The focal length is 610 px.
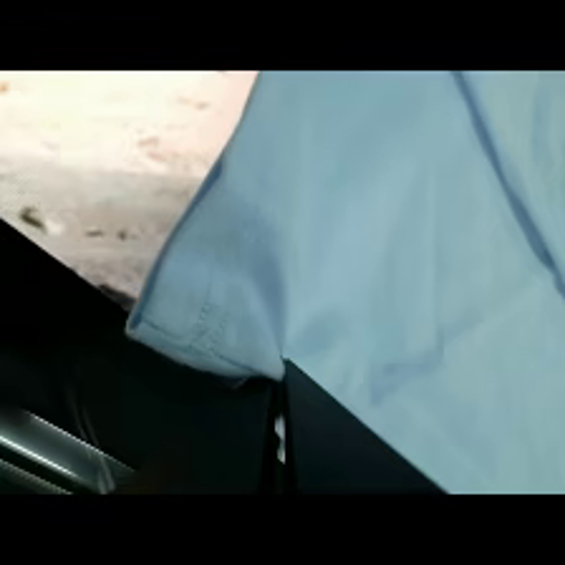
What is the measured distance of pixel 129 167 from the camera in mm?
187

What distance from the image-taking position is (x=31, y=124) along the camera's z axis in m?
0.17

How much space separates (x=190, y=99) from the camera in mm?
188

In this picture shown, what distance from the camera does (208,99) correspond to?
191mm

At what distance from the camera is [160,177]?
0.629ft

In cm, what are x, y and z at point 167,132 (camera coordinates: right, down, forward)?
(-3.0, -5.0, 18.8)

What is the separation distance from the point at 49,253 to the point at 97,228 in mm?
16

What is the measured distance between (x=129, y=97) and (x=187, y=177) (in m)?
0.03

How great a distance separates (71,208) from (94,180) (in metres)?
0.01

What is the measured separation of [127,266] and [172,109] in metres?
0.05

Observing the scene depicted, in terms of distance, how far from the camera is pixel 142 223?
19.4 cm

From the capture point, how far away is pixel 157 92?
18.3 cm

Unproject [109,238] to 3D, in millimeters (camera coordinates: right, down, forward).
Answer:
(-48, -17, 191)

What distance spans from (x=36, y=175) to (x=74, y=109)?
0.02 metres

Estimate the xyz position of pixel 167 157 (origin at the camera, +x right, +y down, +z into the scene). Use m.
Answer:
(-0.030, -0.042, 0.191)

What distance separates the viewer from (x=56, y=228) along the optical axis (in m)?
0.18

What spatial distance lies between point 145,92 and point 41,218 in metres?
0.05

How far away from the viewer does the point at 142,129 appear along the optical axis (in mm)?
185
